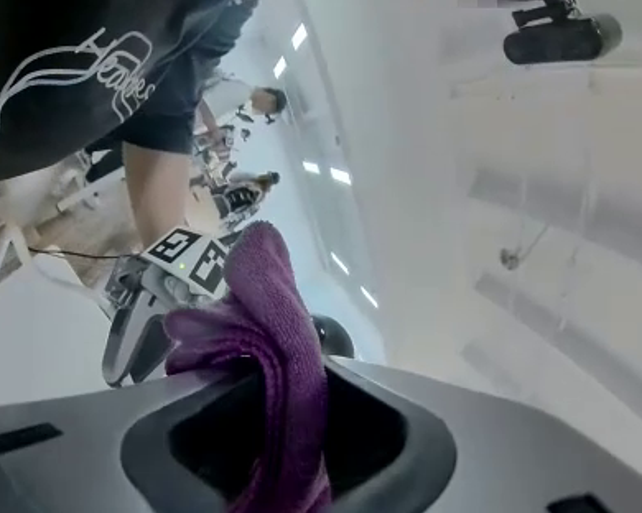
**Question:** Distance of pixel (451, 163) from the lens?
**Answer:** 267.9 centimeters.

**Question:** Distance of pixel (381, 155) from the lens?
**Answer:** 243.7 centimeters.

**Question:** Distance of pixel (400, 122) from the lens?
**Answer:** 232.0 centimeters.

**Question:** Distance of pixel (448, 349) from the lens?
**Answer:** 445.8 centimeters.

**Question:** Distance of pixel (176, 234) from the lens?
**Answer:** 26.4 centimeters.

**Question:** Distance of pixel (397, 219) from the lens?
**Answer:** 285.6 centimeters.

